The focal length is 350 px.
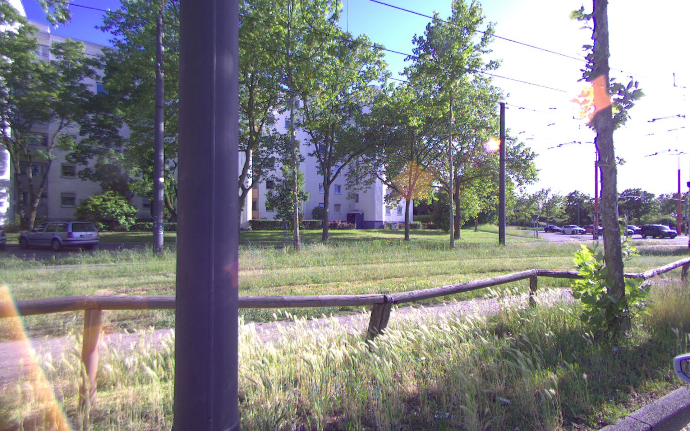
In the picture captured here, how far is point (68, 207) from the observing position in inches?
1371

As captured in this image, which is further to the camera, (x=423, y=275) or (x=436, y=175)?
(x=436, y=175)

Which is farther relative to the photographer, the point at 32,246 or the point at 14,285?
the point at 32,246

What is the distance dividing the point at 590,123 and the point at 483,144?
2367cm

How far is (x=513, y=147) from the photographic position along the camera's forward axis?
101 feet

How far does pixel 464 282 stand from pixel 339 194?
4570 cm

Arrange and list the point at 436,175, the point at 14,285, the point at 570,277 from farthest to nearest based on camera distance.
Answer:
1. the point at 436,175
2. the point at 14,285
3. the point at 570,277

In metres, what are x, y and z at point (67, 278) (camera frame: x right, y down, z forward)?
(-6.35, 1.32, 8.03)

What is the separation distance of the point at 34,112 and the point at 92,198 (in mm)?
10034

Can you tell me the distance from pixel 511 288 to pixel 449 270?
2565 millimetres

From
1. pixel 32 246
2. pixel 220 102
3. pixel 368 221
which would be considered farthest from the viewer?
pixel 368 221

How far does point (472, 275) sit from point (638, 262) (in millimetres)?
8454

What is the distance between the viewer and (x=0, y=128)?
986 inches

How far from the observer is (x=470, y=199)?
40.7 metres

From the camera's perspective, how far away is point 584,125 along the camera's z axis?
4.59 m

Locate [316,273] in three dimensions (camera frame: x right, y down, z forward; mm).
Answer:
(-785, 1358, 9044)

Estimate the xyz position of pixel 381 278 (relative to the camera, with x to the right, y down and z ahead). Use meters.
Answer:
(0.78, 1.34, 8.17)

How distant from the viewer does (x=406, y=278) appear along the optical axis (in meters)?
8.44

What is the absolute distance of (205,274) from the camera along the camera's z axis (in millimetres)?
7958

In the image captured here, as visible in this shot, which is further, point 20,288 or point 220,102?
point 20,288

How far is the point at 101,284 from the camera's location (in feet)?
23.9

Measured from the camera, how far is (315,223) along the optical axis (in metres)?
45.1

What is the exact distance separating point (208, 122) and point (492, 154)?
30110mm
